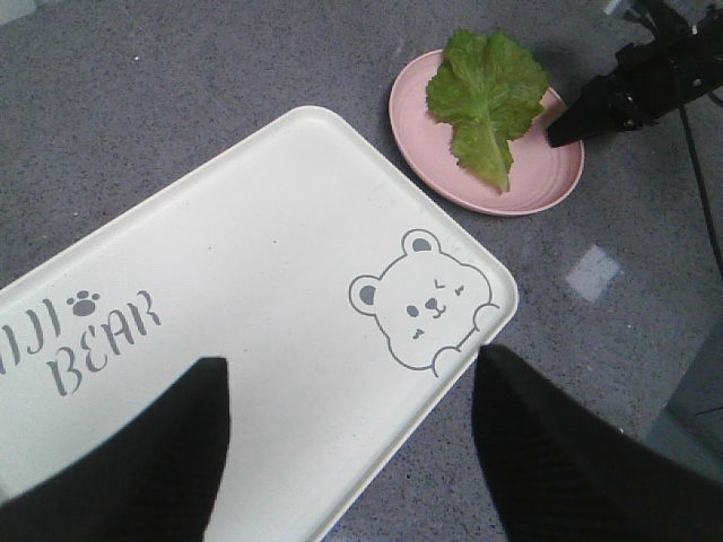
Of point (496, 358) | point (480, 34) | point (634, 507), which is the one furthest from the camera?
point (480, 34)

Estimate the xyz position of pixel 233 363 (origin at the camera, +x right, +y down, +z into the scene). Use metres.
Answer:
(-0.084, 0.085, 0.407)

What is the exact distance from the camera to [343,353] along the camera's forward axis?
1.403 feet

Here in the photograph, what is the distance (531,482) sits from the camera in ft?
0.292

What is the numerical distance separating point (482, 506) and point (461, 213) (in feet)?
0.809

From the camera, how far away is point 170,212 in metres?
0.450

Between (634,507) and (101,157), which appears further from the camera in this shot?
(101,157)

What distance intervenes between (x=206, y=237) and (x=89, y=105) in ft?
0.545

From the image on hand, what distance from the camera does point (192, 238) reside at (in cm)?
44.4

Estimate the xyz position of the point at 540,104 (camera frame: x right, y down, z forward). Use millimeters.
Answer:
(194, -144, 566)

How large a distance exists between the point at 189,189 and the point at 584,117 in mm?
372

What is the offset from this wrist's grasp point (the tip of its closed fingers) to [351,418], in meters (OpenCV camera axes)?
(0.003, 0.095, 0.286)

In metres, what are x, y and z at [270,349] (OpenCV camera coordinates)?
(-0.058, 0.077, 0.418)

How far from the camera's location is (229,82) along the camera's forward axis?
1.753 feet

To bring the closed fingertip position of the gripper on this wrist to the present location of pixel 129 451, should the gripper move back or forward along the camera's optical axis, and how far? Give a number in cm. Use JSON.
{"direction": "back", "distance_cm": 4.2}

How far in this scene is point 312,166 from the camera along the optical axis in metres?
0.501

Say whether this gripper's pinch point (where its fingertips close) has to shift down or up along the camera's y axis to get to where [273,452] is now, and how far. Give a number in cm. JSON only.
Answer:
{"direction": "down", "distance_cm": 11.1}

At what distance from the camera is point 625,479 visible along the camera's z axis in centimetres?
7.0

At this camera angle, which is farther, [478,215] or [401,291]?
[478,215]

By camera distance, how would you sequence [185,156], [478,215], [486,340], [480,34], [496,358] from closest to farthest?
[496,358]
[486,340]
[185,156]
[478,215]
[480,34]

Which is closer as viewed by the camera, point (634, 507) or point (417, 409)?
point (634, 507)

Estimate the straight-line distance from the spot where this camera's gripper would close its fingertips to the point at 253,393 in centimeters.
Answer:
29.7

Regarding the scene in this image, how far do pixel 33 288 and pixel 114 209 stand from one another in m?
0.084

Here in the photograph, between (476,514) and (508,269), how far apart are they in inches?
8.10

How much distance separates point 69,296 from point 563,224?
1.420 ft

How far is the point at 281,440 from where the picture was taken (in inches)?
15.30

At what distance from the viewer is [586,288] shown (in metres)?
0.510
